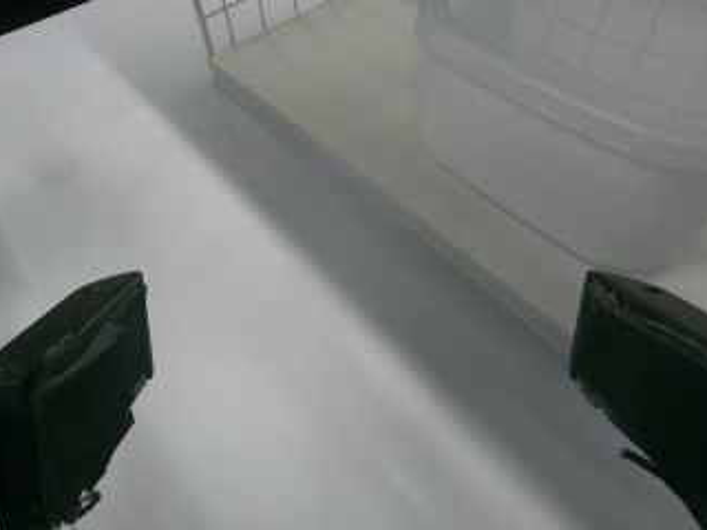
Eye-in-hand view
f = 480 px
Locate a plastic container with one point.
<560, 166>
How far apart, point to point, are the spot at <288, 213> and the spot at <522, 257> (mm)? Say it as you would aloud.
one hundred six millimetres
Give the depth of the spot at <674, 149> relative to the camera. Answer in mm. Say it as you would aloud.
one hundred thirty-two millimetres
